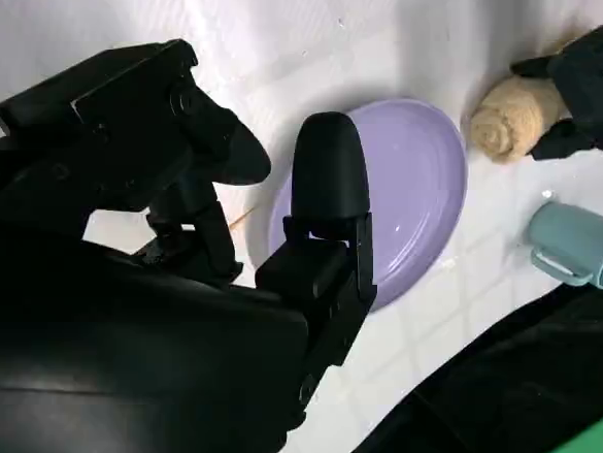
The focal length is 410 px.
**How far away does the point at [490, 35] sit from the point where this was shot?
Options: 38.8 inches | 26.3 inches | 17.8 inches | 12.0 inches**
12.0 inches

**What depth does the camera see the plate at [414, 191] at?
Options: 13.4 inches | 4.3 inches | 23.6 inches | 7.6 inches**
13.4 inches

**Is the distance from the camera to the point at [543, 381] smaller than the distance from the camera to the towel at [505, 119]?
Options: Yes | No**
No

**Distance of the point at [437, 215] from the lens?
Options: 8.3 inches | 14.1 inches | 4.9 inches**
14.1 inches

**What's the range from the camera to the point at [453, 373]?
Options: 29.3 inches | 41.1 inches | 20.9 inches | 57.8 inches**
29.3 inches

